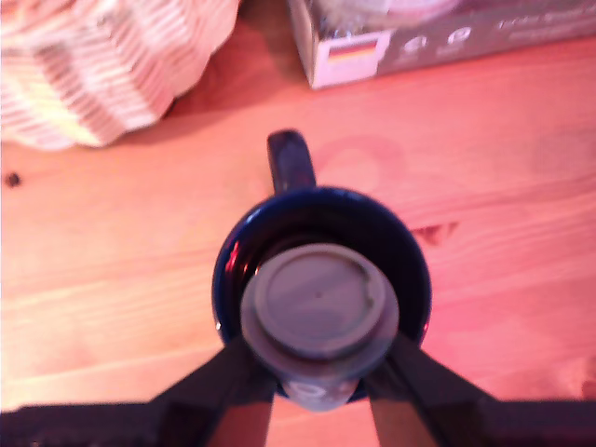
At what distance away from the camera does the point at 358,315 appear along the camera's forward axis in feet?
0.29

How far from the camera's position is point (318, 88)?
269 mm

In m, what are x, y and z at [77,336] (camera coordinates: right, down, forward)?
(-0.124, 0.064, 0.241)

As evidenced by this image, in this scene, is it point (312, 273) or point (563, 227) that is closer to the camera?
point (312, 273)

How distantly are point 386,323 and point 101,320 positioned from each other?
0.20 metres

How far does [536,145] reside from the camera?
0.27m

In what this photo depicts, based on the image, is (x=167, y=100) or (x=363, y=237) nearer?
(x=363, y=237)

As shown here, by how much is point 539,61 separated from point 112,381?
0.33 meters

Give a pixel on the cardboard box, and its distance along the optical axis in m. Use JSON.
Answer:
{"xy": [437, 38], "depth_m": 0.240}

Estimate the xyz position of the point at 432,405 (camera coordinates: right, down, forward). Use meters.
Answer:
(0.024, 0.032, 0.075)

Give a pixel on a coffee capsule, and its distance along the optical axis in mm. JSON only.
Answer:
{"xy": [319, 302], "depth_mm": 90}

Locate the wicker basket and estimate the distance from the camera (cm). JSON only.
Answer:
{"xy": [102, 65], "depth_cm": 17.4}

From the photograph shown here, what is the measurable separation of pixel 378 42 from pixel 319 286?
0.18 metres

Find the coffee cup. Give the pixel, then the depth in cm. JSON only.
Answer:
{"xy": [321, 233], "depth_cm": 18.8}

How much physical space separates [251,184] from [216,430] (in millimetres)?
194

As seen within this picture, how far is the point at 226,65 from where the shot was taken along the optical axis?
27.0 centimetres

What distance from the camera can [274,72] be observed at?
27.1 centimetres

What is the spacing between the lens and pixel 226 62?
10.65 inches

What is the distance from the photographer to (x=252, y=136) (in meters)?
0.26

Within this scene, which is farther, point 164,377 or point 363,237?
point 164,377

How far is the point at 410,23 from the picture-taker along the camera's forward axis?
0.725ft
